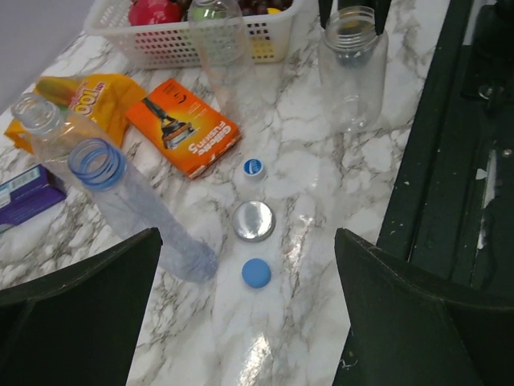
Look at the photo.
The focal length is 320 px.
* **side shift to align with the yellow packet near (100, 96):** left 23 centimeters
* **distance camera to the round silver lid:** 40 centimeters
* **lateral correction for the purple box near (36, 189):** left
